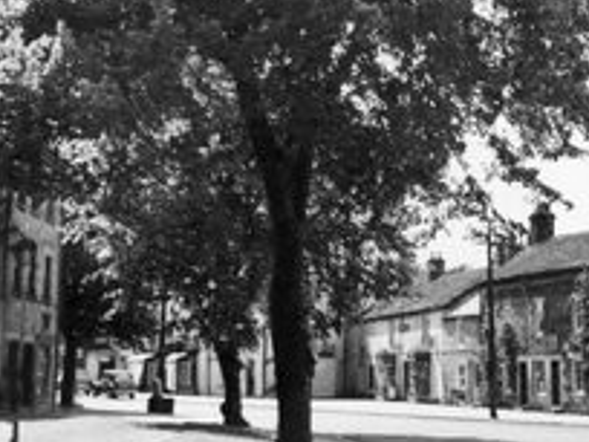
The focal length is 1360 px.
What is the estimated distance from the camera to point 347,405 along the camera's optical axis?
72.7 m

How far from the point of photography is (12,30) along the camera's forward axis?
18.2 meters

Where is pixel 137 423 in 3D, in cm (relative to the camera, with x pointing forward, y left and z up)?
(4035, 453, -587)

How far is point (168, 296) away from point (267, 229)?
16.2 meters

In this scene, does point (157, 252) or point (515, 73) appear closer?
point (515, 73)

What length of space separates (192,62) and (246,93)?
2.92 ft

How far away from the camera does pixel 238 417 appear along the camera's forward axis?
1669 inches

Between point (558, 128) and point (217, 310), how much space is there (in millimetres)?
18280

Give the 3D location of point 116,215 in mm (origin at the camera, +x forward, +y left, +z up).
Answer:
(21389, 2713, 93)

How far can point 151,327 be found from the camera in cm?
5653

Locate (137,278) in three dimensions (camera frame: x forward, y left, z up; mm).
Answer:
(36275, 4078, -1507)

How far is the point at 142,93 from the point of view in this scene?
16.7 metres

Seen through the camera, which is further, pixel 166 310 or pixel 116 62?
pixel 166 310

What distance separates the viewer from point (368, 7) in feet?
51.1

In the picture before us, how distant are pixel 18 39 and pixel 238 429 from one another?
76.1 feet

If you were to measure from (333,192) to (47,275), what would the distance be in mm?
34267

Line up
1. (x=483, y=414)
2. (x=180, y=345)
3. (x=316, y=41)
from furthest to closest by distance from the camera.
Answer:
(x=483, y=414) → (x=180, y=345) → (x=316, y=41)

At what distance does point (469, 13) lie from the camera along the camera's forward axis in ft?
56.4

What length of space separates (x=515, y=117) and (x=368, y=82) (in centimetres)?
383

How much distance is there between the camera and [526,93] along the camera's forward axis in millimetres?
19428

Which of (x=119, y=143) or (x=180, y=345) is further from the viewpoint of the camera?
(x=180, y=345)

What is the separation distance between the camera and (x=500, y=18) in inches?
816

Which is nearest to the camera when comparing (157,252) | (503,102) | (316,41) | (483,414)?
(316,41)
